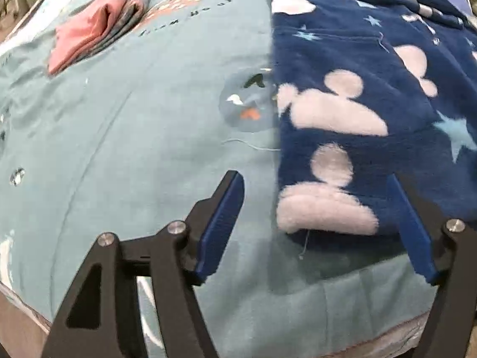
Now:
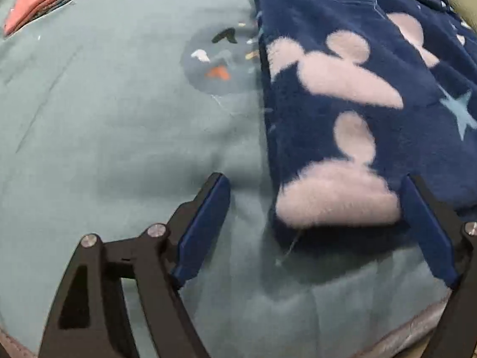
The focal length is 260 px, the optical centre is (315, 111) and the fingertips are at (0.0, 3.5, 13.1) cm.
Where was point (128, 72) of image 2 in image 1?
[173, 114]
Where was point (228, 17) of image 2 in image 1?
[257, 63]
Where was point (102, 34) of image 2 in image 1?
[146, 80]
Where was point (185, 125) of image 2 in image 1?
[223, 158]
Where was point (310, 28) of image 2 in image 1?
[311, 69]
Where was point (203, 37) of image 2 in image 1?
[236, 83]
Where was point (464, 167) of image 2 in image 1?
[453, 185]
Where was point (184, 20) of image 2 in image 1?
[218, 67]
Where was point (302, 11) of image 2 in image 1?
[306, 54]
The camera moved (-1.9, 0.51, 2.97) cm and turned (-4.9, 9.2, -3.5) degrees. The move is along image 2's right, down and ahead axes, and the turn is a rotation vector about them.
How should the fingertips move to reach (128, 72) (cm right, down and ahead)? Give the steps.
Same point in image 1: (173, 114)
Lens distortion: too large to triangulate
Depth by eye: about 12.6 cm
Right of the camera: about -11.3 cm
Down from the camera: about -2.4 cm
From the fingertips = (right, down, depth) - fingertips = (-11.3, -2.4, 12.6) - (0.0, 3.5, 13.1) = (-11.3, -5.9, -0.5) cm
If I closed now, would that point be between the fingertips? no
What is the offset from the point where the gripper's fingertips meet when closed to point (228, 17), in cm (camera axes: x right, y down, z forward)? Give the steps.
Same point in image 1: (257, 63)
Lens distortion: too large to triangulate
Depth by eye: about 18.2 cm
Right of the camera: about -6.6 cm
Down from the camera: about -7.2 cm
From the fingertips = (right, down, depth) - fingertips = (-6.6, -7.2, 18.2) - (0.0, 3.5, 13.1) = (-6.6, -10.7, 5.1) cm
If I closed now, would that point be between the fingertips? no
